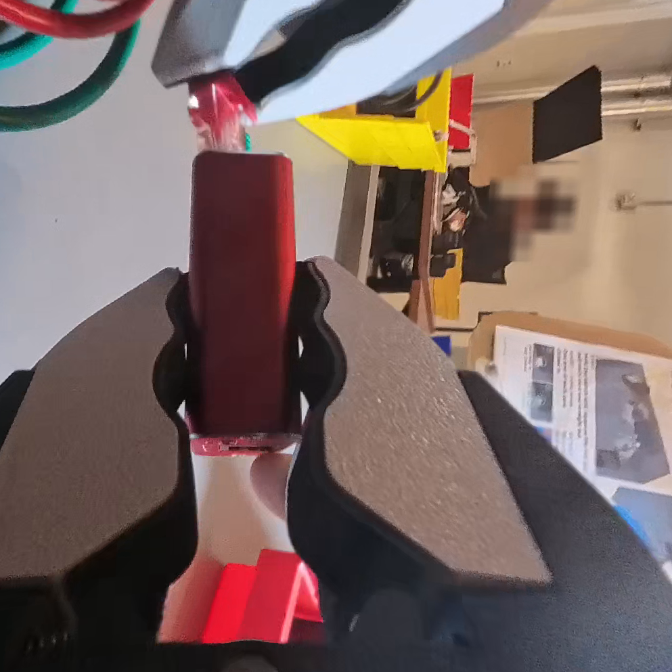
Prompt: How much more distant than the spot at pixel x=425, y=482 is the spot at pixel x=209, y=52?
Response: 46 mm.

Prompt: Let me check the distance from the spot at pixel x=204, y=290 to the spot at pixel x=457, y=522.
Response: 64 mm.

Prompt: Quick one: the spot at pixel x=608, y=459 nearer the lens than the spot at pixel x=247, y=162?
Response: No.

